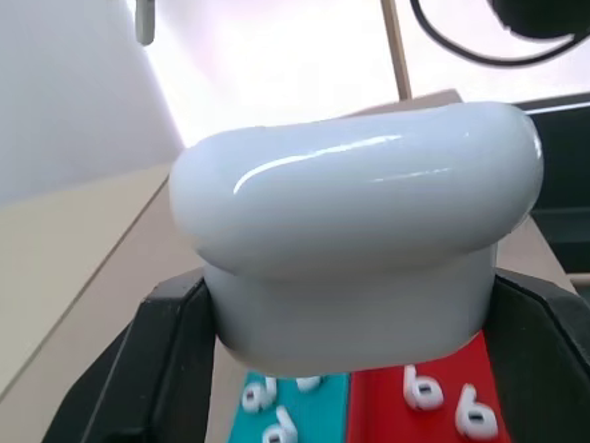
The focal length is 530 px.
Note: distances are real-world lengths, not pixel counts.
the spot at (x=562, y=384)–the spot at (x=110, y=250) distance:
0.52 m
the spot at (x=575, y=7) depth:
0.26 m
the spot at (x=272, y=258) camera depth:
0.07 m
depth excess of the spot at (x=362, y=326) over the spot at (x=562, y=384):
0.02 m
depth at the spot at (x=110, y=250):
0.53 m
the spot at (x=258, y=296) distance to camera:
0.09 m
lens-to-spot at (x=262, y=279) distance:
0.08 m
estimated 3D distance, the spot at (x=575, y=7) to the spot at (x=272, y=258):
0.26 m
